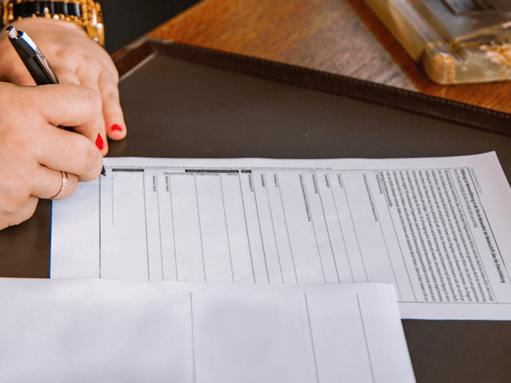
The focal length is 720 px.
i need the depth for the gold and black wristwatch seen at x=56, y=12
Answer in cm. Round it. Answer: The depth is 52 cm.
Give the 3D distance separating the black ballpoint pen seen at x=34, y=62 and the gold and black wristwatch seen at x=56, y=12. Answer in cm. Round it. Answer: 12 cm or so.
